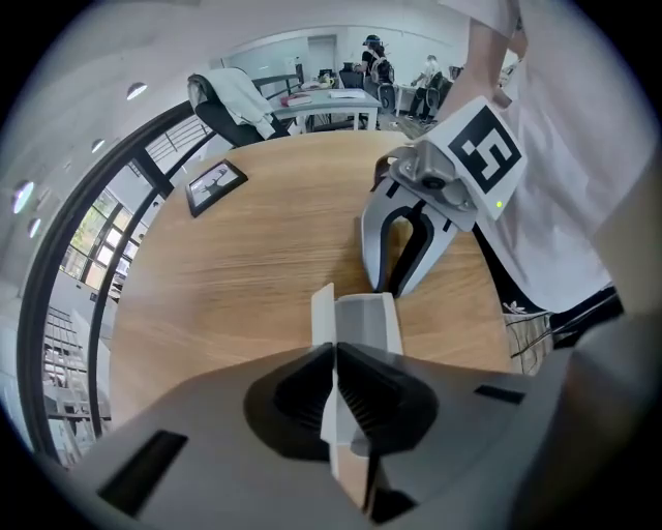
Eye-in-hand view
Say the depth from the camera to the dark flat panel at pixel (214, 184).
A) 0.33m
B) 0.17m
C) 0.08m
A) 0.33m
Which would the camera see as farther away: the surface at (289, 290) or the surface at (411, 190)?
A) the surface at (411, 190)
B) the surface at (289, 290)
B) the surface at (289, 290)
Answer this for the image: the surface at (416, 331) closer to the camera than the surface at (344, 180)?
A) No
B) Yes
B) Yes
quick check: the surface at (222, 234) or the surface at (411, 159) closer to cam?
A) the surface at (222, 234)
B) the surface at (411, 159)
B) the surface at (411, 159)
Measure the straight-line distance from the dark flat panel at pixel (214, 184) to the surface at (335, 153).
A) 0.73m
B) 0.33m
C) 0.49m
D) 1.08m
B) 0.33m
